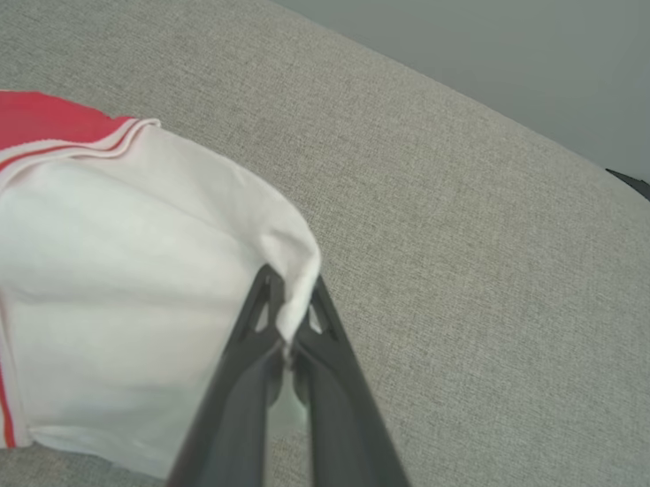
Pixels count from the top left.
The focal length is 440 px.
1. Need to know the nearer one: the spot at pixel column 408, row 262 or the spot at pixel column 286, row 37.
The spot at pixel column 408, row 262 is closer.
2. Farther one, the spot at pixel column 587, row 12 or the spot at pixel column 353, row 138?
The spot at pixel column 587, row 12 sits farther back.
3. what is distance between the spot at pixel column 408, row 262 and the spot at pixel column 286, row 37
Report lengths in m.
0.167 meters
